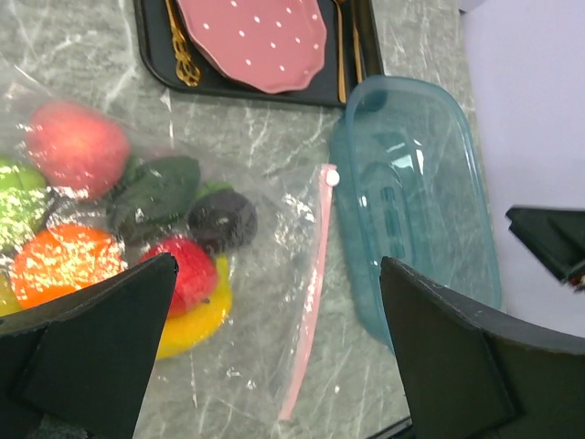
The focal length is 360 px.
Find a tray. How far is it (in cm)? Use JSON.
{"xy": [157, 54], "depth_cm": 36.5}
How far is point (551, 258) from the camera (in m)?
0.334
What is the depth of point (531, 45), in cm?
64.8
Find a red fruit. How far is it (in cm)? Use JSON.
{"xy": [196, 283], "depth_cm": 30.3}
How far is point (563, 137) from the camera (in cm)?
62.0
